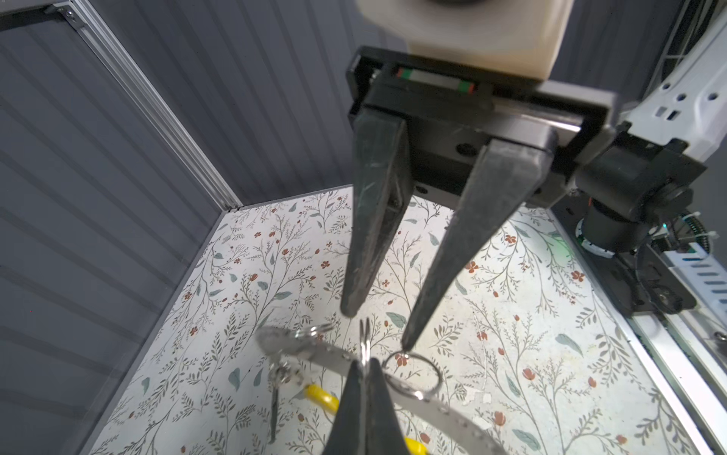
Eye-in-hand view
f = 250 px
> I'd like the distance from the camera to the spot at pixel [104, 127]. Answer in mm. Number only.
478
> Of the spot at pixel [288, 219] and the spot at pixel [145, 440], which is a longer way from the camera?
spot at pixel [288, 219]
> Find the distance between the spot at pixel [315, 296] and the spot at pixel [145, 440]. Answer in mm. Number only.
287
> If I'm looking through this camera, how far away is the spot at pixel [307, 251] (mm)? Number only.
508
